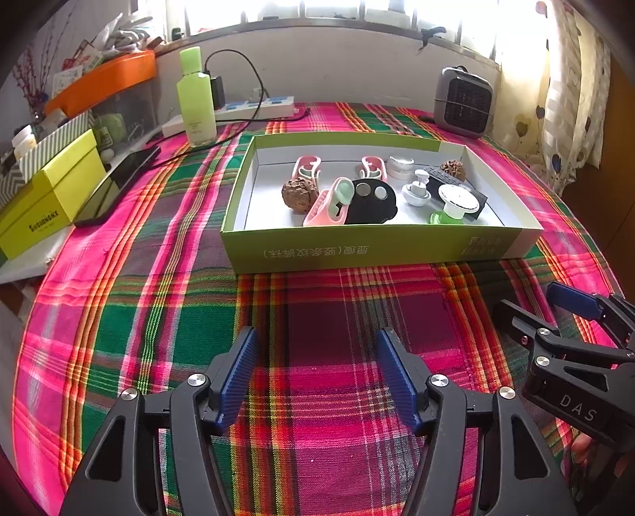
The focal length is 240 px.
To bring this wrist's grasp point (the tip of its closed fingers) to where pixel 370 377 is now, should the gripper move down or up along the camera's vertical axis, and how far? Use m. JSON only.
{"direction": "down", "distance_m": 0.018}

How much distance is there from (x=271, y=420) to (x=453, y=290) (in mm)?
132

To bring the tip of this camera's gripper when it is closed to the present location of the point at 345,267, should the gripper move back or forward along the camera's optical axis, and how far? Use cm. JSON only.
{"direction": "forward", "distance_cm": 2.0}

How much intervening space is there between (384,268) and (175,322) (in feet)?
0.44

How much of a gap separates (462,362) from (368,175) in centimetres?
15.7

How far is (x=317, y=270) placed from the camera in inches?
5.93

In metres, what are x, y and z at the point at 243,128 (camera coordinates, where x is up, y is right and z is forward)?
(0.215, -0.112, 0.315)

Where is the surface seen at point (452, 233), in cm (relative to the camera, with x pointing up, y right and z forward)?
(2.2, 8.2, 13.2)

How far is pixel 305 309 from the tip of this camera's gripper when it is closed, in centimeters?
1.5

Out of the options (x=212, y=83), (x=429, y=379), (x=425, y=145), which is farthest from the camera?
(x=212, y=83)

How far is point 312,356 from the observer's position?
4.67 inches

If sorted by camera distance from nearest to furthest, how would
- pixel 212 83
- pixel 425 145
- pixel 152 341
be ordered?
pixel 152 341
pixel 425 145
pixel 212 83

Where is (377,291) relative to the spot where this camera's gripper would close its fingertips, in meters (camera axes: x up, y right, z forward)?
(0.022, 0.036, 0.012)

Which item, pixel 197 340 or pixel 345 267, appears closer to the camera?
pixel 197 340

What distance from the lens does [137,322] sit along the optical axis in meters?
0.13

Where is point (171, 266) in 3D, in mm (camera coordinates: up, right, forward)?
(2, -105, 154)

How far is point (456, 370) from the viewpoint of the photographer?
0.11 metres

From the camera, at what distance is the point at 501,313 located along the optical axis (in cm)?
12.1

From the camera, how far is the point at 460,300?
0.14 metres

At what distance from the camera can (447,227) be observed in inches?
5.03

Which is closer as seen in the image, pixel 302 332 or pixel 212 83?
pixel 302 332

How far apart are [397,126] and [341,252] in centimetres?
33.4

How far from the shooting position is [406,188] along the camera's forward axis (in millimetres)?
189

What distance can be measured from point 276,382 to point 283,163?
0.681 feet

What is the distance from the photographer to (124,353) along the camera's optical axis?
11.2cm

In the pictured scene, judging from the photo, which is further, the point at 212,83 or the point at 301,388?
the point at 212,83

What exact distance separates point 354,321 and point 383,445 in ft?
0.22
